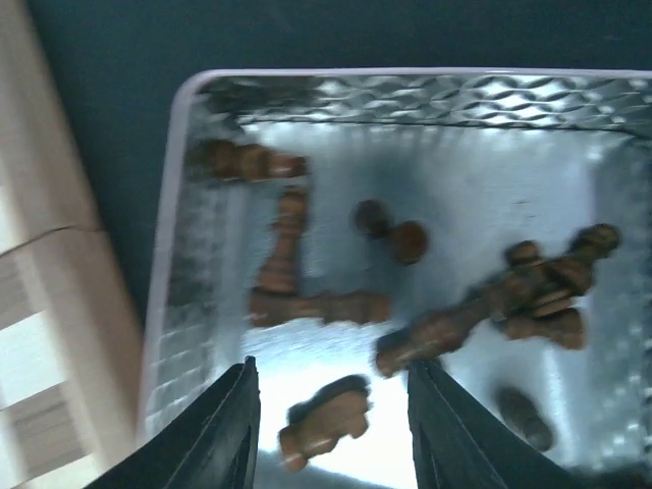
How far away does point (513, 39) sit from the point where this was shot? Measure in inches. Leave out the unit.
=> 6.5
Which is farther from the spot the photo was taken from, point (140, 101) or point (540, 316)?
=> point (140, 101)
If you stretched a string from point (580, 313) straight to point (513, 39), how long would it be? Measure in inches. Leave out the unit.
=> 4.5
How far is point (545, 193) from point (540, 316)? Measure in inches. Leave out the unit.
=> 1.9
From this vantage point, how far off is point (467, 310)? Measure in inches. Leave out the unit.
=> 5.7
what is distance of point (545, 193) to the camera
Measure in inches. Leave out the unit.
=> 6.1
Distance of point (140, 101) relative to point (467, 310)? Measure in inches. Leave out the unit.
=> 6.7
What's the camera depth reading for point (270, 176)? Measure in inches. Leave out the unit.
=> 6.1
